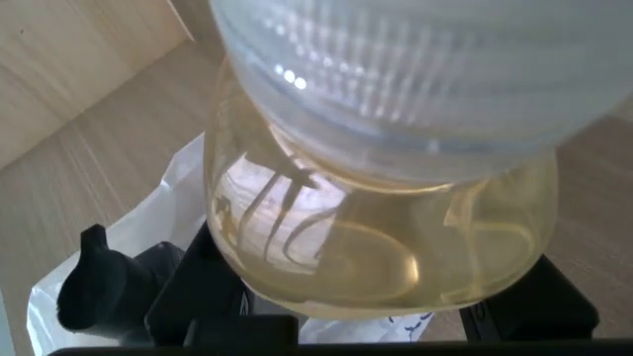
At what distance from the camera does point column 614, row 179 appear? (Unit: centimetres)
24.3
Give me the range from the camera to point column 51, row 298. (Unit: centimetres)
18.0
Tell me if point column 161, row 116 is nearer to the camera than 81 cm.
Yes
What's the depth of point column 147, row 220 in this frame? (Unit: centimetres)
25.8
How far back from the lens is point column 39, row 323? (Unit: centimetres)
16.7
